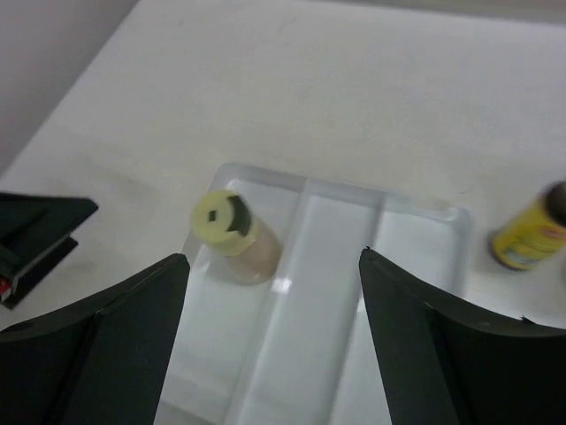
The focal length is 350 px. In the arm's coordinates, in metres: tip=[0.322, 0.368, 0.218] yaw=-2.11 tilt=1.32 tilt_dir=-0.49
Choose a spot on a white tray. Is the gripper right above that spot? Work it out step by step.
White tray: pixel (278, 351)
Going straight down, the gripper lands at: (318, 325)
Offset right in the picture ≈ -0.038 m
Offset up in the picture ≈ -0.022 m
Picture right, in the arm's axes = (cos(yaw), sin(yaw)) = (cos(-2.11), sin(-2.11)) = (-0.513, -0.858)
Picture up, in the arm's axes = (-sin(yaw), cos(yaw)) = (0.858, -0.513)
Move = offset right × picture right + offset up × picture up = -0.038 × (-0.513, -0.858) + (-0.022) × (0.858, -0.513) = (0.001, 0.044) m
Target = tip + move = (0.322, 0.368) + (0.001, 0.044) = (0.323, 0.412) m
Length of the move = √(0.001² + 0.044²) = 0.044 m
Lined up (within 0.02 m)? 0.044 ≥ 0.02, so no
